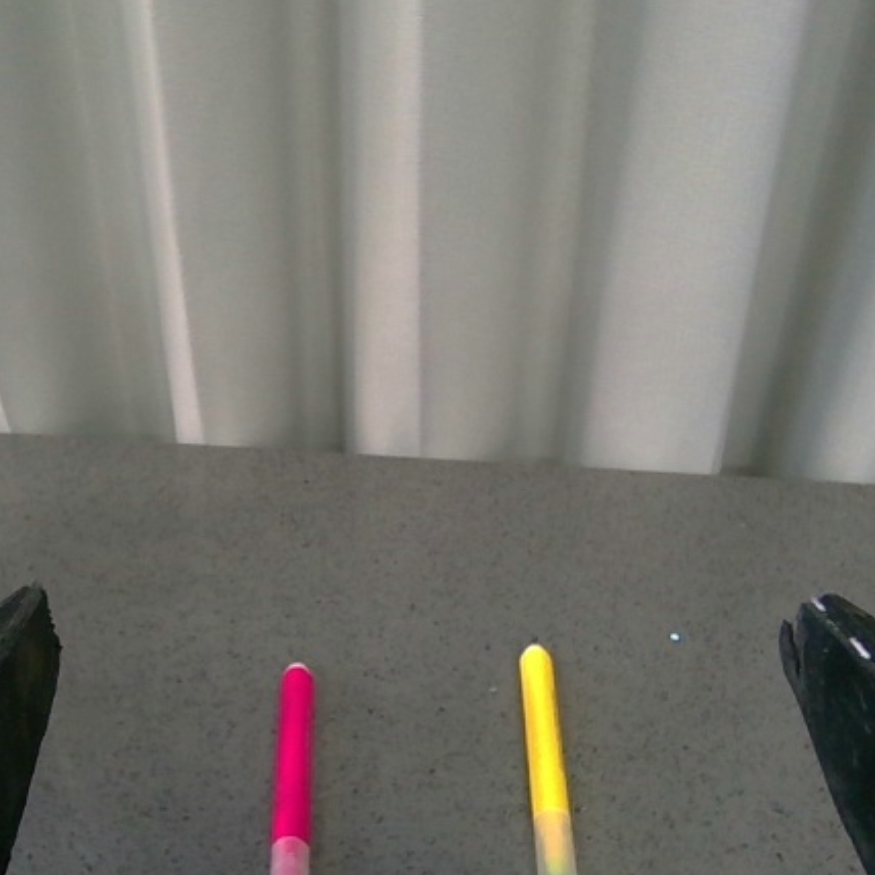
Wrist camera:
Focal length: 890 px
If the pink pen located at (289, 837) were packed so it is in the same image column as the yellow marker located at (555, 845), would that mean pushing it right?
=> yes
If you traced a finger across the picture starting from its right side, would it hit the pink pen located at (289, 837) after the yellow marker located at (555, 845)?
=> yes
